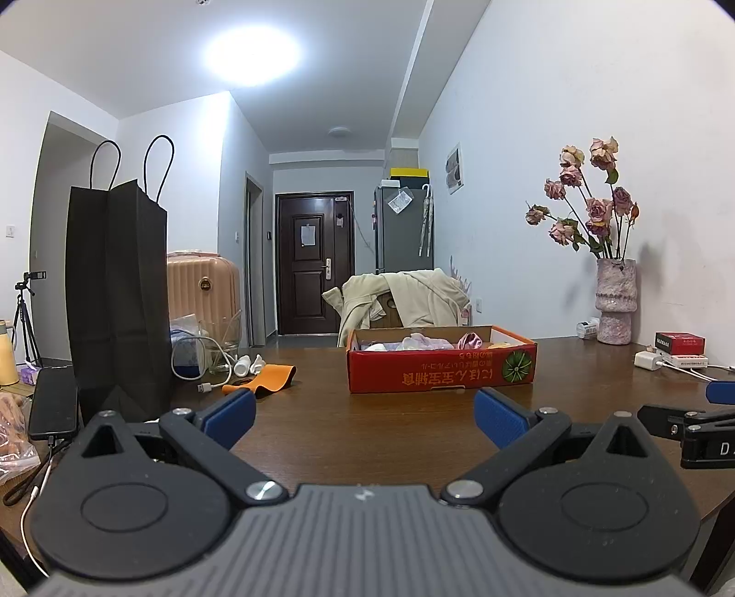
Question: What's the range from the camera to the tall black paper bag? Answer in feet.
Answer: 1

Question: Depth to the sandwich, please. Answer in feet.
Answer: sandwich not visible

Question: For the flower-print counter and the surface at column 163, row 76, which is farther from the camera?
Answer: not in frame

